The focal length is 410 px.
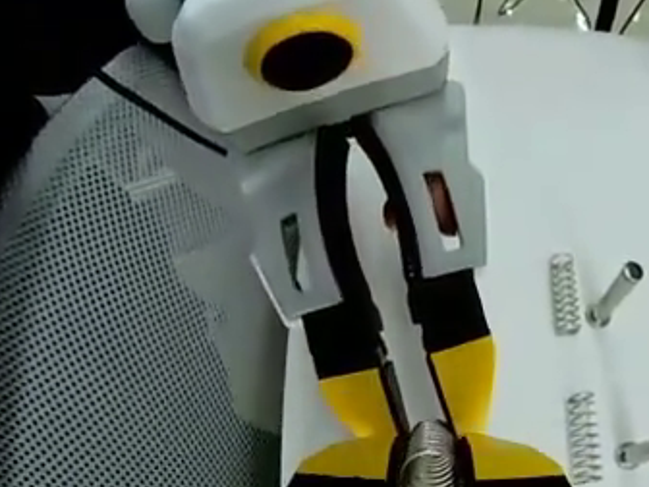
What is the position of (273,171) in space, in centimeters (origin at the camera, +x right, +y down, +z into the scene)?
(-1.8, -2.4, 13.6)

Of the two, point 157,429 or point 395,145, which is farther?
point 157,429

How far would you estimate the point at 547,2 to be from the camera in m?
1.730

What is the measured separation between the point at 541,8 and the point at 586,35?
1865 millimetres

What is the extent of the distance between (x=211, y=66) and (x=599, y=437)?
24.0cm

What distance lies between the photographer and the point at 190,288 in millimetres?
224

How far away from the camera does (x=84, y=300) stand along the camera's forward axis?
168mm

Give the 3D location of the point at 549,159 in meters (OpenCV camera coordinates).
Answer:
(0.176, -0.070, 0.285)

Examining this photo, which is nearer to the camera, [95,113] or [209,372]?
[95,113]

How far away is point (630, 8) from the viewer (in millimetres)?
1777

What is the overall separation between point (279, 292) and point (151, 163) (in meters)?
0.126

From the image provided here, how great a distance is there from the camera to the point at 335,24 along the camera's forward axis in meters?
0.079

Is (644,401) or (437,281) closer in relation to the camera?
(437,281)

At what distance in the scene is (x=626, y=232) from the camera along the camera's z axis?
0.232m

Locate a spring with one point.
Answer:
(429,466)

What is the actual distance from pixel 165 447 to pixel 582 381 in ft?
0.756

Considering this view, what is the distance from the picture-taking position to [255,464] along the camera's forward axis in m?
0.226

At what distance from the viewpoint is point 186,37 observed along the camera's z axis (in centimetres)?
8.2
